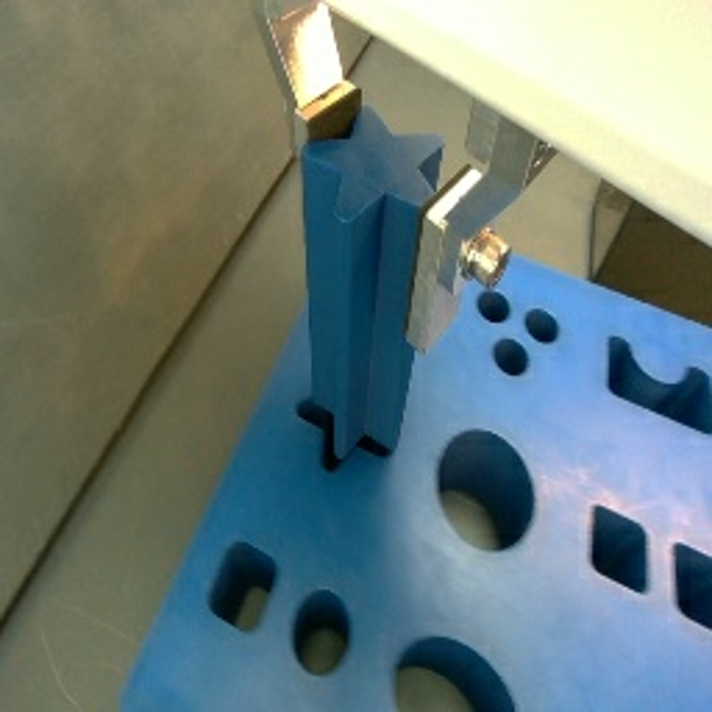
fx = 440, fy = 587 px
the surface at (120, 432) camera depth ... 25 cm
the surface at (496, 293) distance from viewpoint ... 24 cm
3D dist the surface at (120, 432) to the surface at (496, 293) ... 22 cm
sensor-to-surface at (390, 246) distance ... 12 cm
